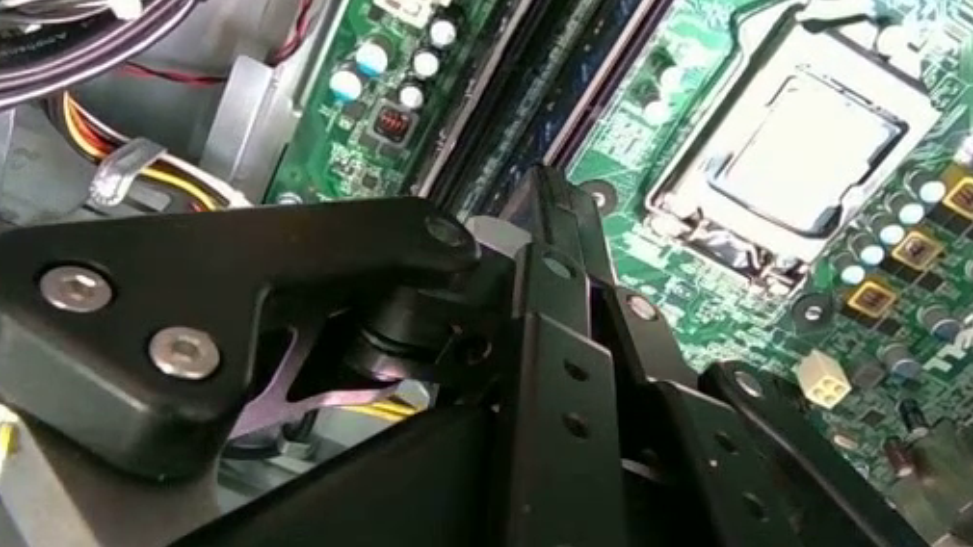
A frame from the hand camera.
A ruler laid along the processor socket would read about 7.3 cm.
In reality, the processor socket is 5.1 cm wide.
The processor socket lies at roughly 19.0 cm from the camera.
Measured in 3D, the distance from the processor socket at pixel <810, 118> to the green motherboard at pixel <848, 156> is 1.5 cm.
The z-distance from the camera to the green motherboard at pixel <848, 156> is 19.4 cm.
